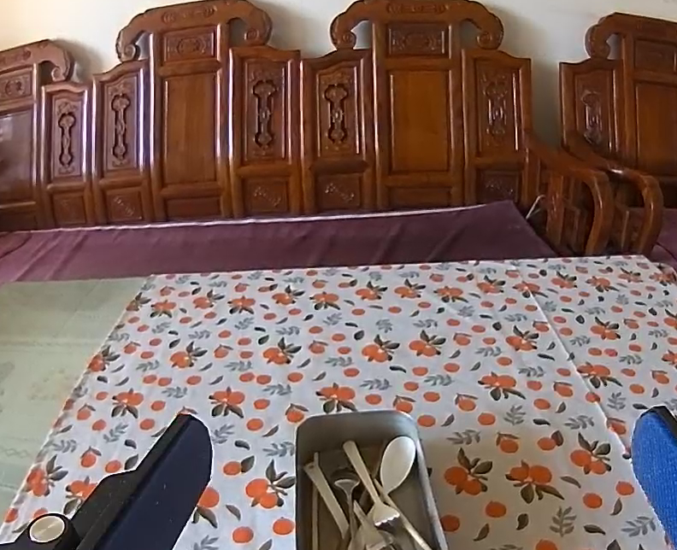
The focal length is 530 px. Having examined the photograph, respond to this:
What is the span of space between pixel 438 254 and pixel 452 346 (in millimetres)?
565

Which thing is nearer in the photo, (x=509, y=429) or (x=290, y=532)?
(x=290, y=532)

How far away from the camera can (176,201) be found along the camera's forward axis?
5.280ft

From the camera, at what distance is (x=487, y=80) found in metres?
1.476

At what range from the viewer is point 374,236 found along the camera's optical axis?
1.388 metres

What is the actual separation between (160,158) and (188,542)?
1.360m

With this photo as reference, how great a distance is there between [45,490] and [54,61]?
1.541 m

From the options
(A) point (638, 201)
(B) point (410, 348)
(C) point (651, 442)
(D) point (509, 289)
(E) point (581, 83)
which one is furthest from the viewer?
(E) point (581, 83)

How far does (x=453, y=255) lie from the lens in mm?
1249

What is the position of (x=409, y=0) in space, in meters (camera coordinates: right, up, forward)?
(0.187, 0.826, 1.419)

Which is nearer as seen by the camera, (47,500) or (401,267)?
(47,500)

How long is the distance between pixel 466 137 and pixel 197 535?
4.457 feet

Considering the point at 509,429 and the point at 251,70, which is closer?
the point at 509,429

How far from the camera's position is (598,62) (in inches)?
56.48

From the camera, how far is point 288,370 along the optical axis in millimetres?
700

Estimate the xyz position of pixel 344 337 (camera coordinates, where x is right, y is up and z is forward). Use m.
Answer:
(0.007, -0.091, 0.765)

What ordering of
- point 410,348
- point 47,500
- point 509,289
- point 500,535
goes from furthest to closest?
1. point 509,289
2. point 410,348
3. point 47,500
4. point 500,535

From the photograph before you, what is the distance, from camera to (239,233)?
1.463 m

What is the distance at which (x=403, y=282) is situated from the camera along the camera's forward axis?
908mm

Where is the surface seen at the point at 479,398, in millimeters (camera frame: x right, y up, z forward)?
(172, -154, 620)

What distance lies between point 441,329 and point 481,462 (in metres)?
0.272

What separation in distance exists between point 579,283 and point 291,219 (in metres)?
0.893

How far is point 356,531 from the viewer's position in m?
0.436
